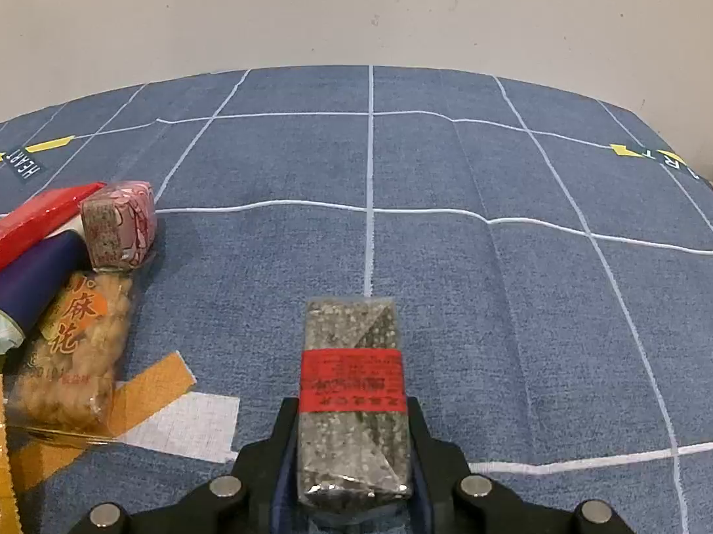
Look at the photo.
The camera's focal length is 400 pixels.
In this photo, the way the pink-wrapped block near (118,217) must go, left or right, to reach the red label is right.
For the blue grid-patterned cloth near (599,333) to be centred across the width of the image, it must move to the left.
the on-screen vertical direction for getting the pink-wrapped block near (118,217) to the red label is down
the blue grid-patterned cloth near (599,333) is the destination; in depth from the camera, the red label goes farther
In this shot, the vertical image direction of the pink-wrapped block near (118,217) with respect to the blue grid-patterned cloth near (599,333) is up.
